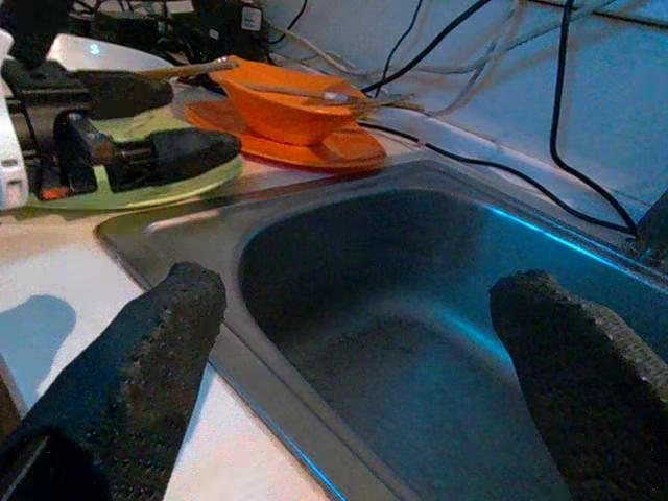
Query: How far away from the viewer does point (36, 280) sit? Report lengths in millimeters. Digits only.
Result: 209
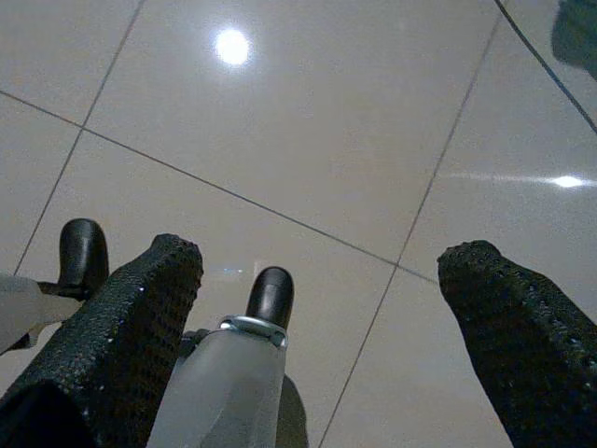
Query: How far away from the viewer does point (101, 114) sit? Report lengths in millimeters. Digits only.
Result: 606
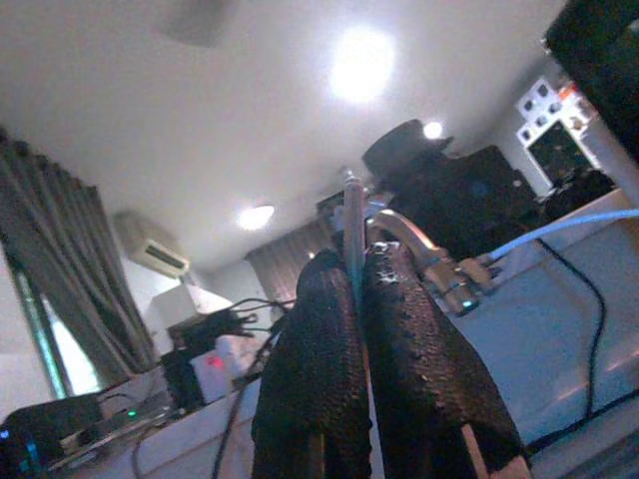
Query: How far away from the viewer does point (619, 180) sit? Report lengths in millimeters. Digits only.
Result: 474
